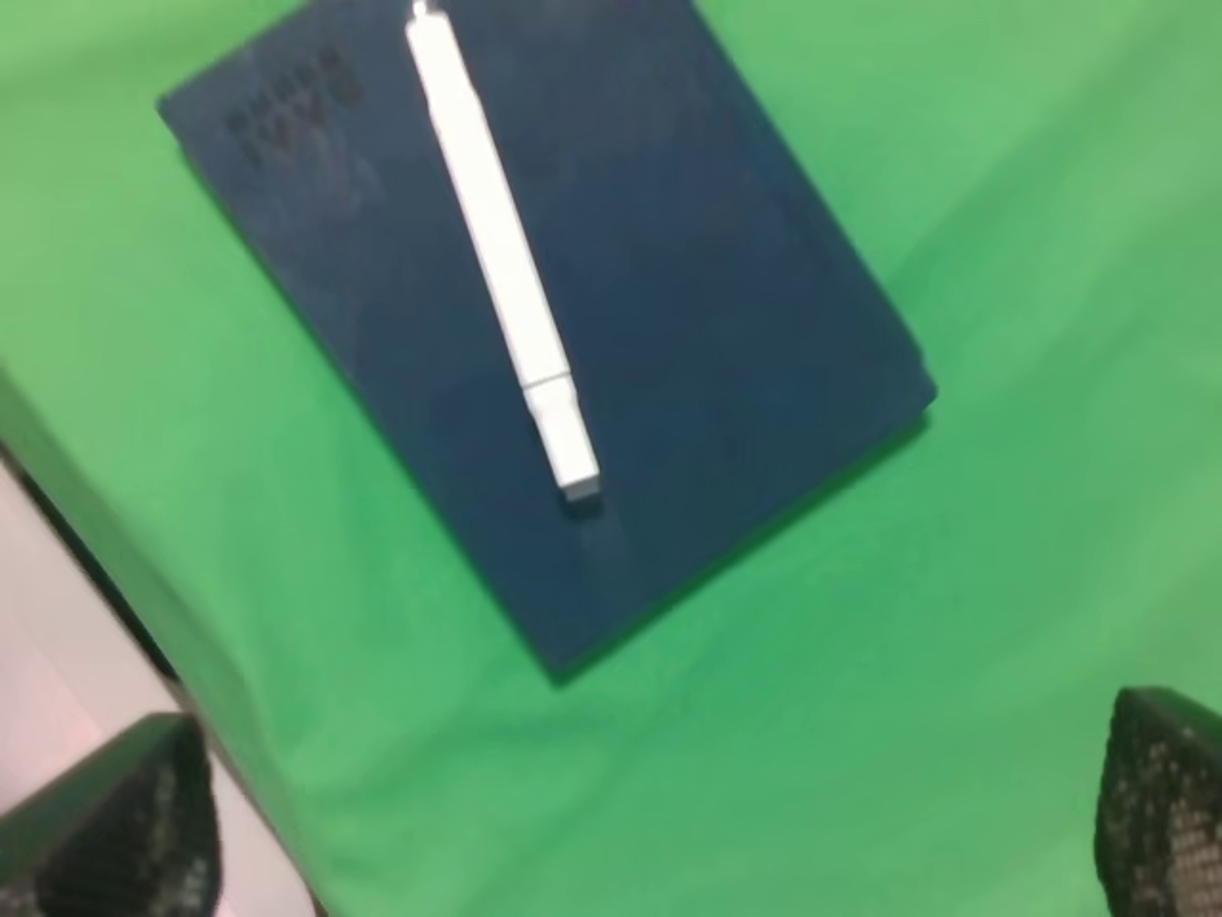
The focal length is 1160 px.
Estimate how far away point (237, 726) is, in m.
0.39
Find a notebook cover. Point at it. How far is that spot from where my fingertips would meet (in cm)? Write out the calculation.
Where the fingertips would meet: at (638, 749), depth: about 12.0 cm
Notebook cover: at (745, 362), depth: about 37.6 cm
Ahead = object depth - fingertip depth = 37.6 - 12.0 = 25.6 cm
Right of the fingertips: about 4.0 cm
Down from the fingertips: about -6.2 cm
Distance = sqrt(ahead^2 + right^2 + down^2) = sqrt(25.6^2 + 4.0^2 + (-6.2)^2) = 26.6 cm
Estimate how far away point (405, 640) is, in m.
0.38
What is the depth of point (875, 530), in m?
0.39
